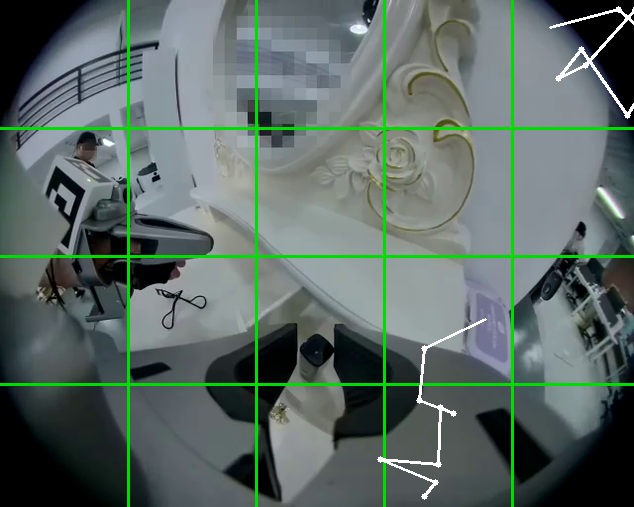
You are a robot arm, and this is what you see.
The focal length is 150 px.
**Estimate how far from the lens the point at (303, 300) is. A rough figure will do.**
18 cm

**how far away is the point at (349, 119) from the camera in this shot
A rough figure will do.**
14 cm

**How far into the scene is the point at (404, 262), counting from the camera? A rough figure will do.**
16 cm

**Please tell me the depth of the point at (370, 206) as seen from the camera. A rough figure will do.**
19 cm

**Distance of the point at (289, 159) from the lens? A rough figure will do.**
23 cm

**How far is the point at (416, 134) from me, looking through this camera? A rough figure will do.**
11 cm

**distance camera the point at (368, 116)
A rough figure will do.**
13 cm

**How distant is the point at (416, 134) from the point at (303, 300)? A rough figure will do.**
22 cm

